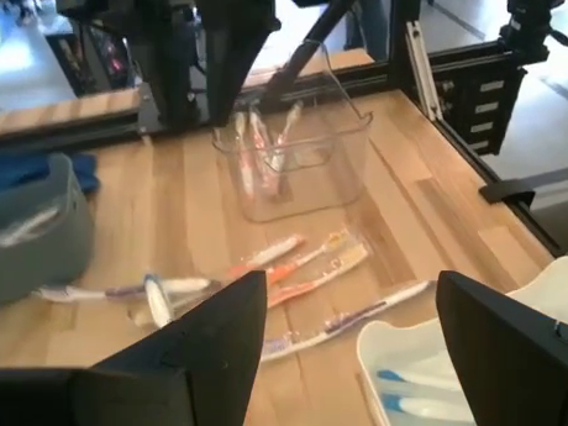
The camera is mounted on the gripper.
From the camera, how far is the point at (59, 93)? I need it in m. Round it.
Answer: 2.77
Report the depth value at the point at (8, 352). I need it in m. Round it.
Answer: 0.39
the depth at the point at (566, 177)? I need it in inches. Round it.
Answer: 63
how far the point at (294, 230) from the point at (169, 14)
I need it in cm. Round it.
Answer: 25
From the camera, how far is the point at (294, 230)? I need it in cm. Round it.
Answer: 45
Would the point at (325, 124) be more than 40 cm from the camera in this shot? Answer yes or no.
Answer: yes
